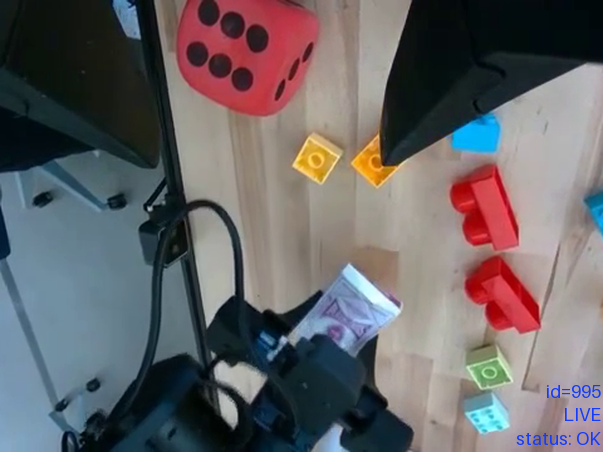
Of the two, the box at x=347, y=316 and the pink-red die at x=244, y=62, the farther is the box.
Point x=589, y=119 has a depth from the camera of 11.7 inches.
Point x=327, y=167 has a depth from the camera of 14.2 inches.
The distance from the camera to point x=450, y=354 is 16.6 inches.
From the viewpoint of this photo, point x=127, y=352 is 78.2 inches away.
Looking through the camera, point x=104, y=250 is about 68.6 inches away.
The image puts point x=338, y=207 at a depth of 15.4 inches.
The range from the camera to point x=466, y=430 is 17.9 inches.
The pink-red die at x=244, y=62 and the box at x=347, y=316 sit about 9.2 inches from each other.
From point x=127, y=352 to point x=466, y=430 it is 74.2 inches.
